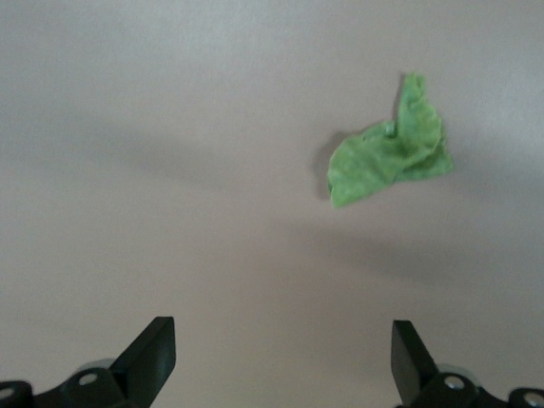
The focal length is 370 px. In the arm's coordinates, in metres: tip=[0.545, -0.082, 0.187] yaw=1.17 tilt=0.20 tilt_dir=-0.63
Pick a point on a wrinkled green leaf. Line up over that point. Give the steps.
Wrinkled green leaf: at (400, 149)
Spot straight below the gripper: (305, 207)
Gap right in the image ~ 0.082 m
Gap up in the image ~ 0.057 m
Image right, in the arm's axes = (cos(yaw), sin(yaw)) = (cos(1.17), sin(1.17)) = (0.390, 0.921)
Image up, in the arm's axes = (-sin(yaw), cos(yaw)) = (-0.921, 0.390)
Move = gap right * image right + gap up * image up = 0.082 * (0.390, 0.921) + 0.057 * (-0.921, 0.390) = (-0.021, 0.098) m
Goal = tip + move = (0.545, -0.082) + (-0.021, 0.098) = (0.524, 0.016) m
Length of the move = sqrt((-0.021)**2 + 0.098**2) = 0.100 m
Already lined up (within 0.02 m)? 0.100 >= 0.02, so no
